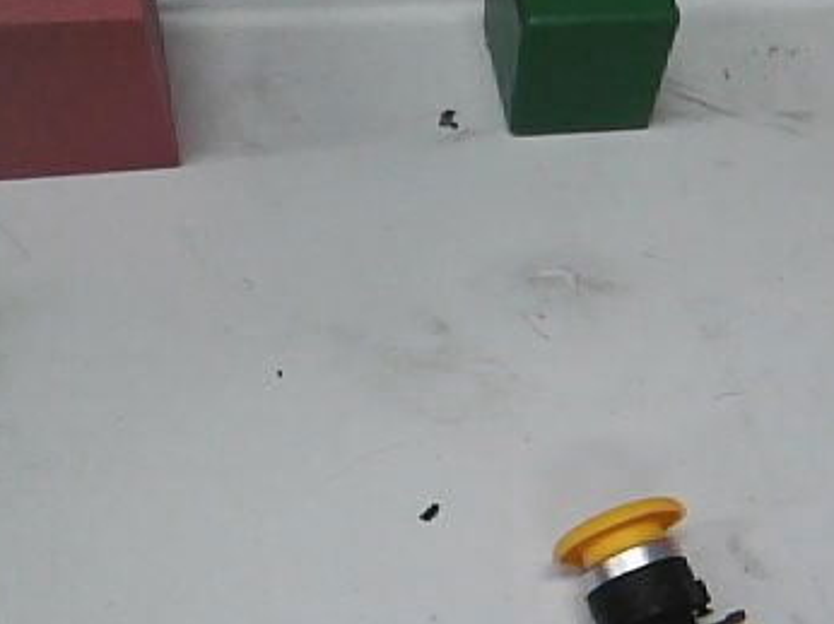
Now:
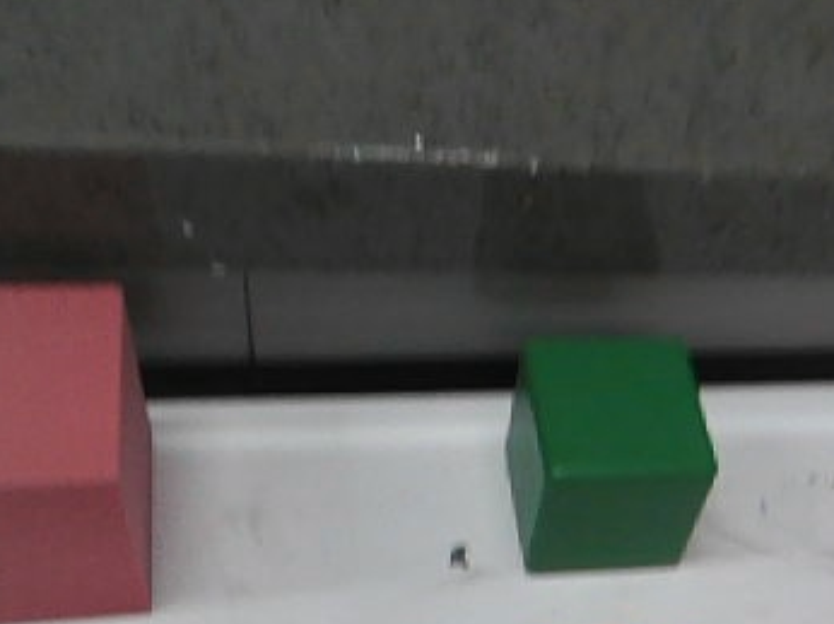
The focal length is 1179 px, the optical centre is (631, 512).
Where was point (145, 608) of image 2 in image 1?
[174, 161]
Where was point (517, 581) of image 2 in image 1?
[502, 139]
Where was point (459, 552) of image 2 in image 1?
[448, 115]
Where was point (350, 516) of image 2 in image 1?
[347, 84]
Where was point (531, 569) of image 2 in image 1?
[515, 130]
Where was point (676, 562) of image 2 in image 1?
[646, 123]
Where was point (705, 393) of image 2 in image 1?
out of view
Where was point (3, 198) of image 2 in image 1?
out of view
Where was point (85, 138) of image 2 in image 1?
out of view
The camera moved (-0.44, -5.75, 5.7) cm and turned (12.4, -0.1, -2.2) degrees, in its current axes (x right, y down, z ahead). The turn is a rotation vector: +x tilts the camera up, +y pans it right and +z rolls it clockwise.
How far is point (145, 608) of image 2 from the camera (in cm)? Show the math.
Same point in image 1: (174, 161)
Lens distortion: small
Corrected for the turn = (174, 161) rotated by (-12.4, 0.1, 2.2) degrees = (203, 410)
Parallax in y = 410 - 608 = -198 px
Pixels from centre = 410 - 512 = -102 px
Depth = (focal length * move down - pixels from centre * move ahead) / parallax = (1179 * (-5.75) - (-102) * 5.7) / (-198) = (-6779.25 - (-581.4)) / (-198) = -6197.85 / (-198) = 31.3 cm
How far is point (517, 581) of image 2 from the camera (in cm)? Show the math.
Same point in image 1: (502, 139)
Lens distortion: small
Corrected for the turn = (502, 139) rotated by (-12.4, 0.1, 2.2) degrees = (519, 401)
Parallax in y = 401 - 581 = -180 px
Pixels from centre = 401 - 512 = -111 px
Depth = (focal length * move down - pixels from centre * move ahead) / parallax = (1179 * (-5.75) - (-111) * 5.7) / (-180) = (-6779.25 - (-632.7)) / (-180) = -6146.55 / (-180) = 34.1 cm
